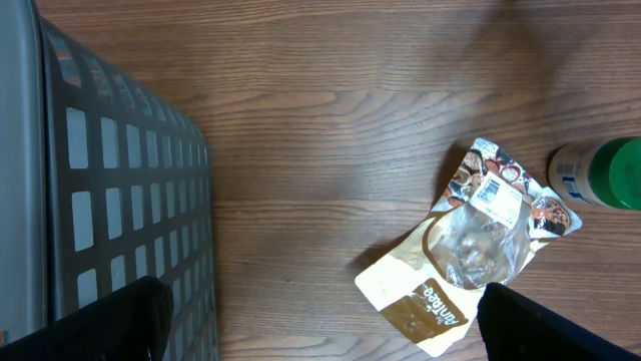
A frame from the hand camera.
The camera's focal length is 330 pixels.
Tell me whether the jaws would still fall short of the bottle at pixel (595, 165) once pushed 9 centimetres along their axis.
Yes
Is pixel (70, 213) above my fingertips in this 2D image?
Yes
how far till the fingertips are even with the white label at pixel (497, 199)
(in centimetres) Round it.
~21 centimetres
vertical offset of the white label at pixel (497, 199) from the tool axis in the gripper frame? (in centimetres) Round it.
Down 8 centimetres
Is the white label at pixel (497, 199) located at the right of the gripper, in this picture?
Yes
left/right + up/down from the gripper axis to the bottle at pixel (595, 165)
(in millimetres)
Right 248 millimetres and down 43 millimetres
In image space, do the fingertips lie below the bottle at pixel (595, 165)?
Yes
